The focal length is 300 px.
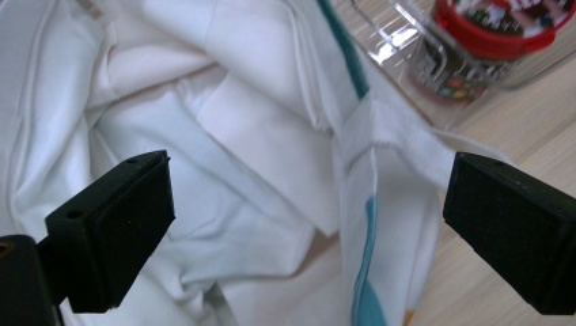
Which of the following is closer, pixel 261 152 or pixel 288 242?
pixel 288 242

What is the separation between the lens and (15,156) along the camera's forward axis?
190 millimetres

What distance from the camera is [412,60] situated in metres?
0.213

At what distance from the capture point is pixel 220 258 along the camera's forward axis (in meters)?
0.188

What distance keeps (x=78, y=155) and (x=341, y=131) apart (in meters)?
0.186

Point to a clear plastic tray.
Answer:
(401,41)

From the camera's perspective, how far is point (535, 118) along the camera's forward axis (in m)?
0.213

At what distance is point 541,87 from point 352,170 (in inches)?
7.59

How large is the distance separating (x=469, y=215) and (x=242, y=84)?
193mm

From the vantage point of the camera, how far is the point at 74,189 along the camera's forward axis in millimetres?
202

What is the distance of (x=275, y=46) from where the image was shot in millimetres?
205

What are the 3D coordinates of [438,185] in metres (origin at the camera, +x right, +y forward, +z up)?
(0.062, 0.121, -0.009)

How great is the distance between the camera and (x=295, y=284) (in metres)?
0.194

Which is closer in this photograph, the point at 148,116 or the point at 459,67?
the point at 459,67

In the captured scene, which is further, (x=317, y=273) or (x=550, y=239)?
(x=317, y=273)

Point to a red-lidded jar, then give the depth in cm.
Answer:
(503, 23), 14.9 cm

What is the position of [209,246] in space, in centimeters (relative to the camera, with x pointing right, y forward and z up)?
(-5.5, 20.8, -5.9)

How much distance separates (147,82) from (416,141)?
0.702 feet

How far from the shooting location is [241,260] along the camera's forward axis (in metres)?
0.184
